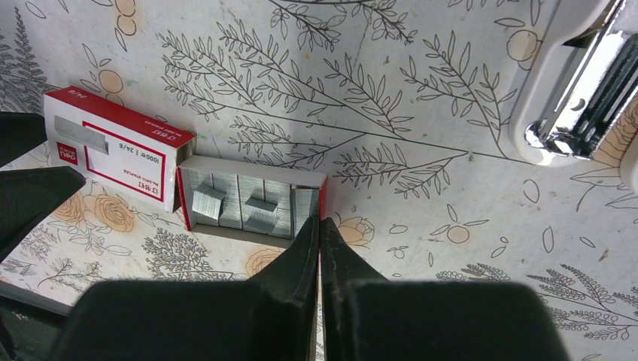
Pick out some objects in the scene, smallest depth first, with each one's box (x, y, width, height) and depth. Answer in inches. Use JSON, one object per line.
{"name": "white stapler", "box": [509, 0, 129, 166], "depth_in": 3.6}
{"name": "silver staple strip", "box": [191, 184, 35, 36], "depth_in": 5.9}
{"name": "silver staple strip", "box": [245, 197, 32, 36], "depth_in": 5.9}

